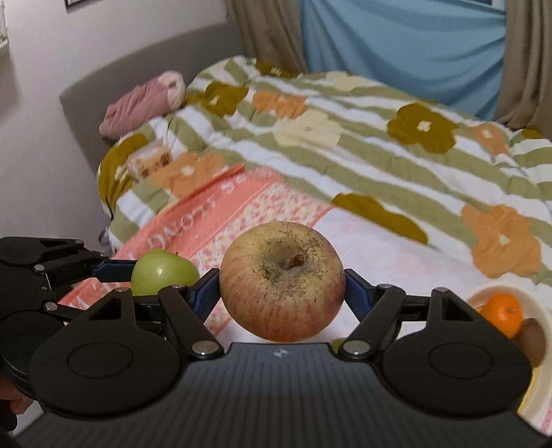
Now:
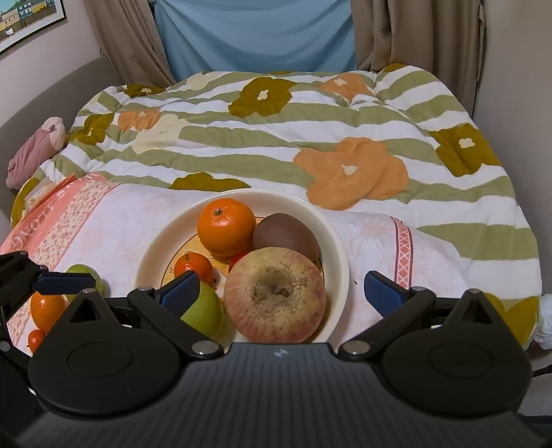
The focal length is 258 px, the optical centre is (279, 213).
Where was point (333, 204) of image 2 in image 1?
[489, 272]
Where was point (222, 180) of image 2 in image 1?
[395, 215]
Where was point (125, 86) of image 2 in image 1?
[254, 60]
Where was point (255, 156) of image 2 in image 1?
[428, 199]
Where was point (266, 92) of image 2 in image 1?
[427, 124]
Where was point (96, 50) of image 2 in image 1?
[222, 11]
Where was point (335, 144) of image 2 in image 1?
[490, 207]
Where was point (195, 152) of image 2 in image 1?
[357, 168]
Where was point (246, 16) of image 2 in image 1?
[397, 28]
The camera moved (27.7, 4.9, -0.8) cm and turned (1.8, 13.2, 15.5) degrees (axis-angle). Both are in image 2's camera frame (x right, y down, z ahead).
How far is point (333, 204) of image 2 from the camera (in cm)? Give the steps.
Match in image 1: (489, 272)
Lens distortion: too large to triangulate
Depth by eye ≈ 53.3 cm
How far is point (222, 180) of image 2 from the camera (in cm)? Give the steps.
Match in image 1: (395, 215)
Lens distortion: too large to triangulate
Depth by eye ≈ 63.0 cm
